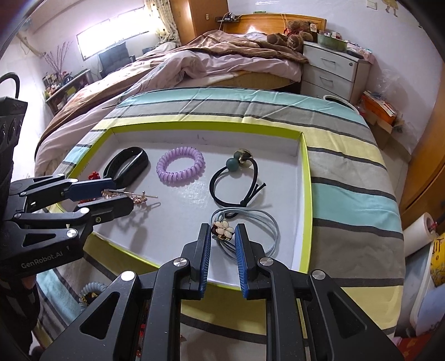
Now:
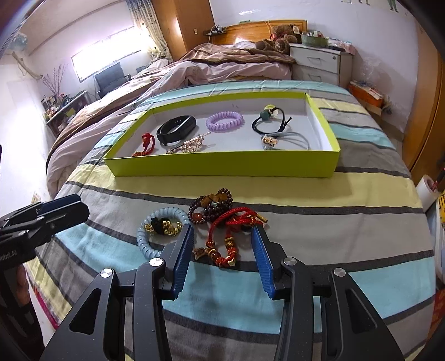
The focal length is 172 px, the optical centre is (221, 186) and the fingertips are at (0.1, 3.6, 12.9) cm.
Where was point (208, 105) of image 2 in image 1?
[170, 132]
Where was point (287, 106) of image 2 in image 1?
[273, 146]
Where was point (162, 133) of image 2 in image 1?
[109, 173]
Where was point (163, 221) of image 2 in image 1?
[92, 294]
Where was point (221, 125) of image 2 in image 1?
[170, 175]
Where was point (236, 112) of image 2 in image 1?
[198, 151]
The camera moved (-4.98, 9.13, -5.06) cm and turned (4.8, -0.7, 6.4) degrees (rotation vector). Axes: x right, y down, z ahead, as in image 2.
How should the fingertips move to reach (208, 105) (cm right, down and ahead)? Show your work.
Match in image 1: (170, 132)
Lens distortion: too large to triangulate
Estimated depth ≈ 26.3 cm
Right of the camera ≈ -2.2 cm
Down from the camera ≈ -13.6 cm
From the fingertips = (right, down, depth) - fingertips = (-2.2, -13.6, 26.3) - (0.1, 3.6, 12.9) = (-2.3, -17.2, 13.4) cm
If I closed now, would that point be between the fingertips? no
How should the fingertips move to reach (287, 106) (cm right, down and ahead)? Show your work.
Match in image 1: (273, 146)
Lens distortion: too large to triangulate
Estimated depth ≈ 23.2 cm
Right of the camera ≈ 10.4 cm
Down from the camera ≈ -12.5 cm
From the fingertips = (right, down, depth) - fingertips = (10.4, -12.5, 23.2) - (0.1, 3.6, 12.9) = (10.3, -16.1, 10.3) cm
If I closed now, would that point be between the fingertips? no
